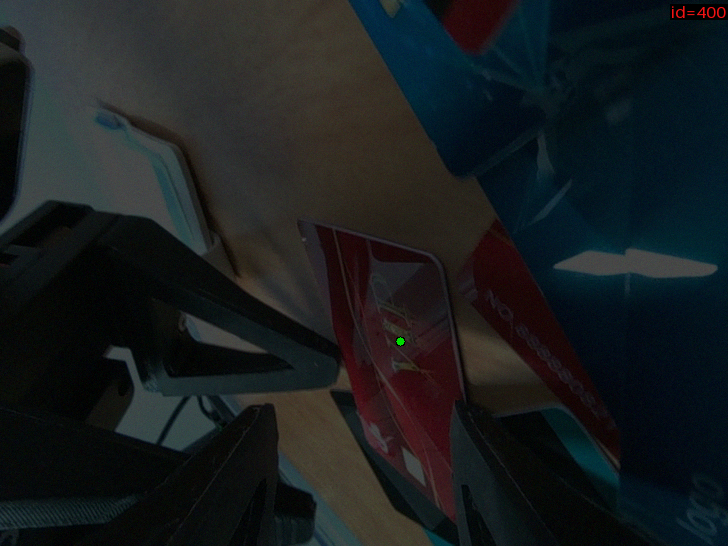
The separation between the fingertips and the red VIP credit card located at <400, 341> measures 0.021 metres.
